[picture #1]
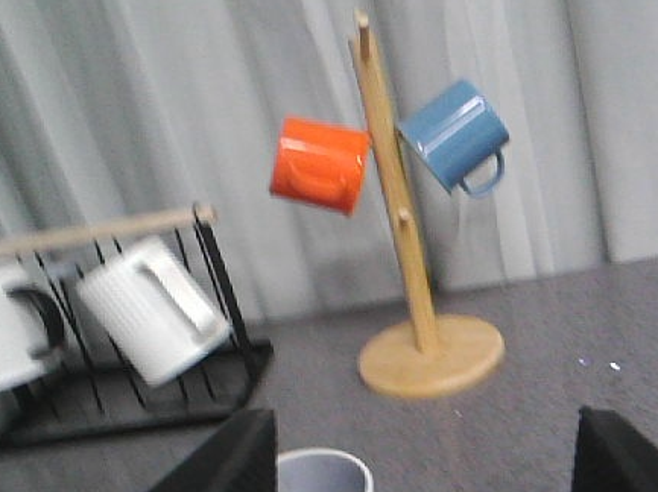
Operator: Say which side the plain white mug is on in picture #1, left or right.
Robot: left
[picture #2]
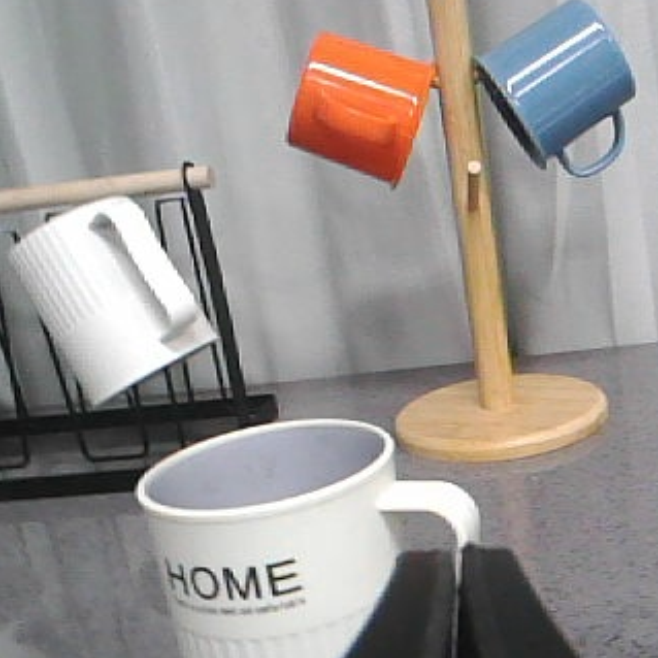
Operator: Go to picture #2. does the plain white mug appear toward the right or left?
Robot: left
